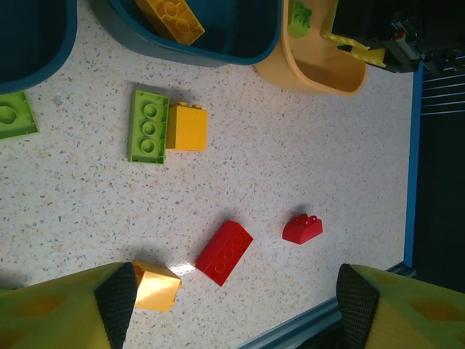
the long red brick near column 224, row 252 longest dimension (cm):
6
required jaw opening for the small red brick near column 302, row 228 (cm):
4
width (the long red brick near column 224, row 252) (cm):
4
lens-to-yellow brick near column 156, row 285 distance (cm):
25
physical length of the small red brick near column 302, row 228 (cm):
6
